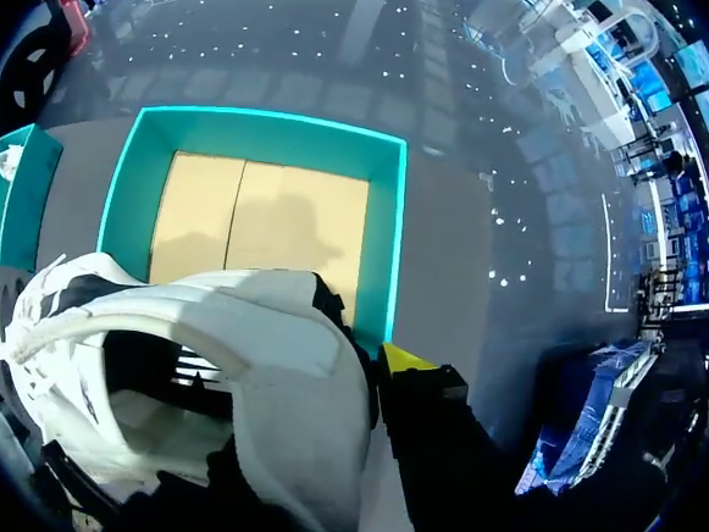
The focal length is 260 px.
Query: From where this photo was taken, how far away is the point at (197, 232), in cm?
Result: 35.2 cm.
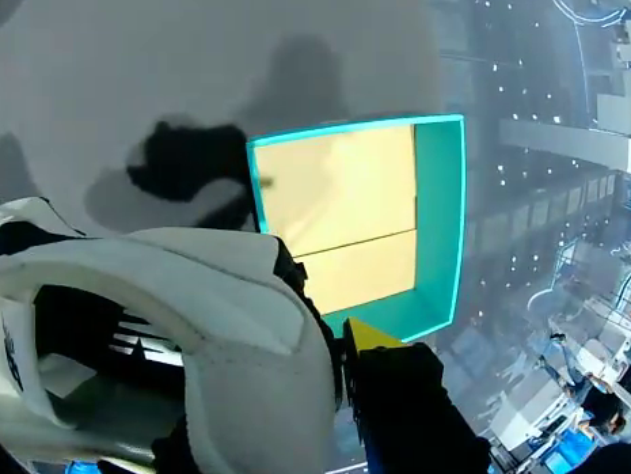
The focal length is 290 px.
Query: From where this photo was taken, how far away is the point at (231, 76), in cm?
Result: 38.4 cm.
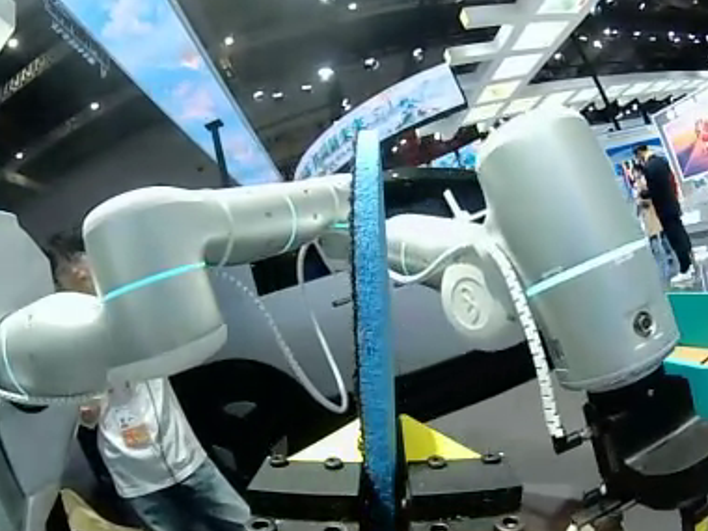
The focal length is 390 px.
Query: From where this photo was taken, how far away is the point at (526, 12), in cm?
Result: 518.6 cm.
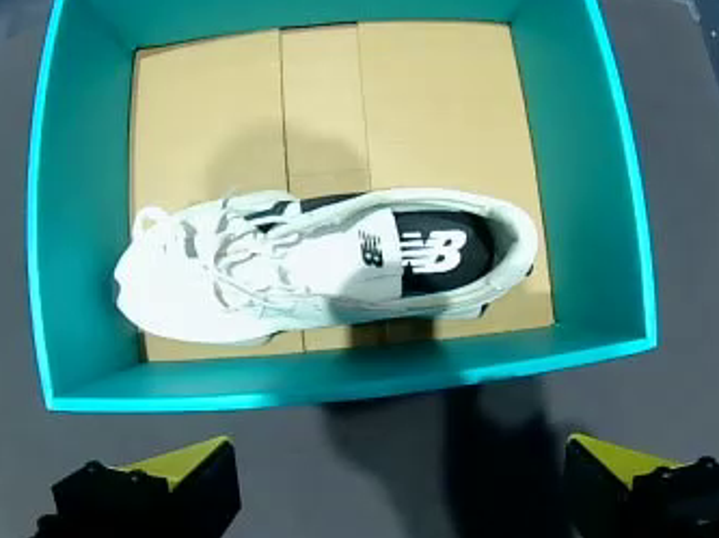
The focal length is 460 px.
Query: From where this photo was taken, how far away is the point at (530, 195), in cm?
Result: 37.1 cm.
